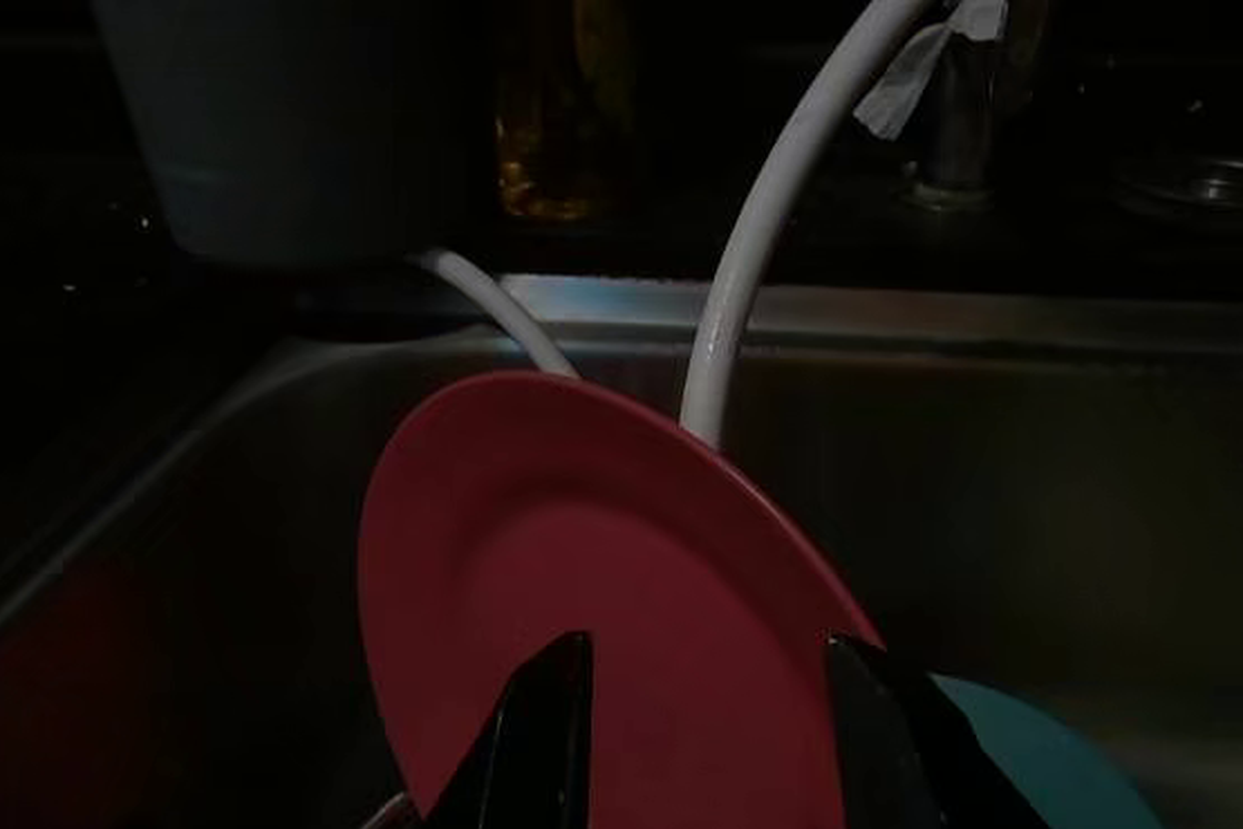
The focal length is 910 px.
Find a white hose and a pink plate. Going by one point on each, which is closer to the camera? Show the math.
White hose: pixel (444, 263), depth ~ 32.2 cm
Pink plate: pixel (538, 505), depth ~ 22.9 cm
Comparison: 22.9 < 32.2
Closer: pink plate
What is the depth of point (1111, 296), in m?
0.322
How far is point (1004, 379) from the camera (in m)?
0.320
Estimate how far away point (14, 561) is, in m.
0.218
